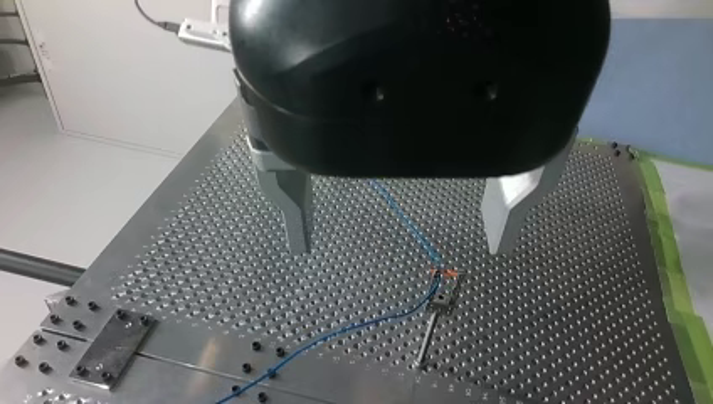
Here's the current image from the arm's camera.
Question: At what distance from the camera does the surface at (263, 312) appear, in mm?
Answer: 657 millimeters from the camera.

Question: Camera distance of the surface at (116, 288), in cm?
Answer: About 66.2 centimeters.

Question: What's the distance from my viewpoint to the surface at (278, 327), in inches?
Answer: About 25.3 inches from the camera.

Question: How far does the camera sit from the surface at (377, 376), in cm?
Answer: Roughly 60.5 centimeters.

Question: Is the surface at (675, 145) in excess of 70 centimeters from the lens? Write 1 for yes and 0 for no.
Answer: 1

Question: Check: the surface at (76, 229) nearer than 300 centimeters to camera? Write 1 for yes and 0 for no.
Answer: 1

